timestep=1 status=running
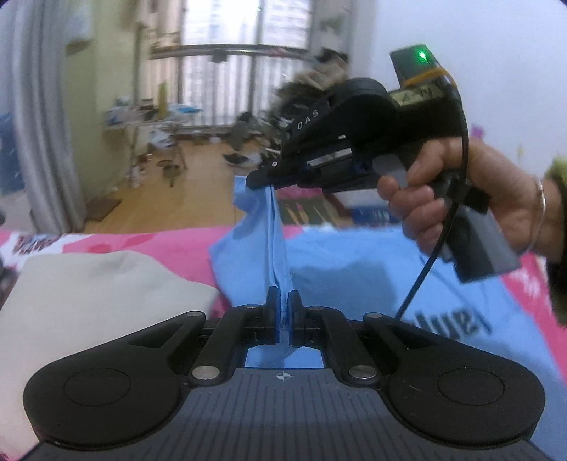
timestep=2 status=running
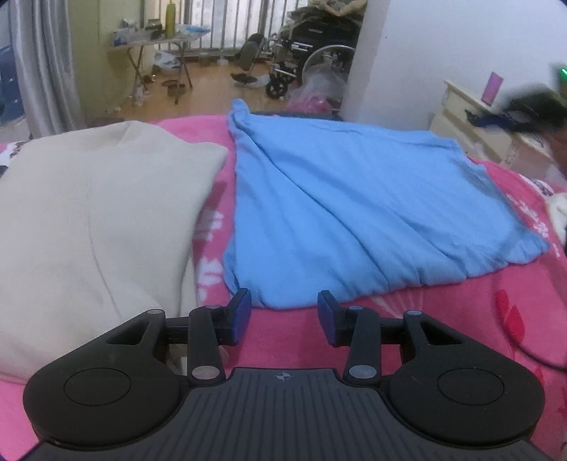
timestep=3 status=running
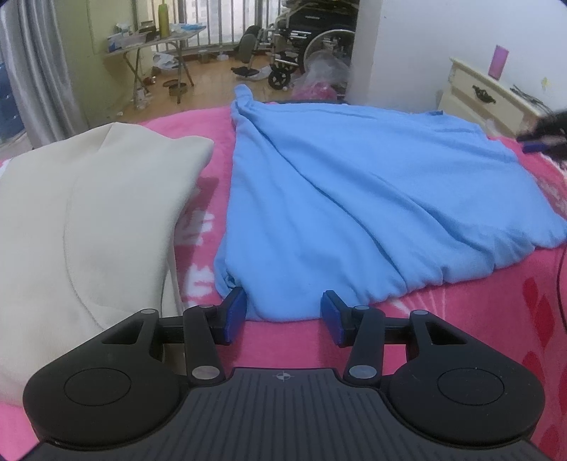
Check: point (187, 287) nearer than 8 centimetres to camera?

no

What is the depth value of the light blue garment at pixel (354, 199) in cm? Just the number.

21.3

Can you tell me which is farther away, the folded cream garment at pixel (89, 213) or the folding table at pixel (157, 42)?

folding table

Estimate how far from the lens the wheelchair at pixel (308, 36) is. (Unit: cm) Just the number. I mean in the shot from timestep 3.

129.8

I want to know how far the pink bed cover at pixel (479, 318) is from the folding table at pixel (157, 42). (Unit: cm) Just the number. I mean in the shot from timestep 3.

175.4

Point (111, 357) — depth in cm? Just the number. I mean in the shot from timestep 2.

5.8

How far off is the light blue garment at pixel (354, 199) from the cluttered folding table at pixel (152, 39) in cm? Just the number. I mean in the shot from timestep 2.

164.6

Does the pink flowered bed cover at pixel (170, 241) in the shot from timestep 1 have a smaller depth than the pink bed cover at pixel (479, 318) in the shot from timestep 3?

no

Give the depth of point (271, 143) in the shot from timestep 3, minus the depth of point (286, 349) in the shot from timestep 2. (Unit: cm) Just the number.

9.8

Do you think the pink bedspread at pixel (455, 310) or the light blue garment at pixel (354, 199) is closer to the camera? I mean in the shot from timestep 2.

pink bedspread

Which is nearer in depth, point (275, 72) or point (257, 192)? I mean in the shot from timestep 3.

point (257, 192)

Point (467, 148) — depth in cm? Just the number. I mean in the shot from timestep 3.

30.9

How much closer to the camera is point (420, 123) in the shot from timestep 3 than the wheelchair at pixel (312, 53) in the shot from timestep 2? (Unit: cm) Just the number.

104.9

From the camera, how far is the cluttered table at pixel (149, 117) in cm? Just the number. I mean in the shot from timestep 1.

140.0

